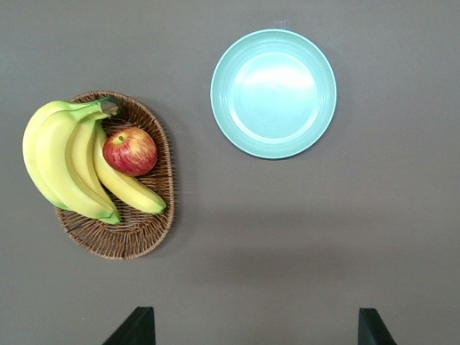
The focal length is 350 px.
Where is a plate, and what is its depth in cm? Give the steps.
Location: (273, 83)
Endpoints: (228, 48), (318, 138)
Span in the image = √((318 - 228)² + (138 - 48)²) = 127 px
Actual span ≈ 19.5 cm
Depth = focal length · actual span / span in the image = 350 · 19.5 / 127 = 53.7 cm
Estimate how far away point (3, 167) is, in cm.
59.6
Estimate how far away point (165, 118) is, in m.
0.573
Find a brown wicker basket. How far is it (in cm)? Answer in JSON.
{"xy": [127, 239], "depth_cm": 59.4}
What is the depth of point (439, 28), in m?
0.537
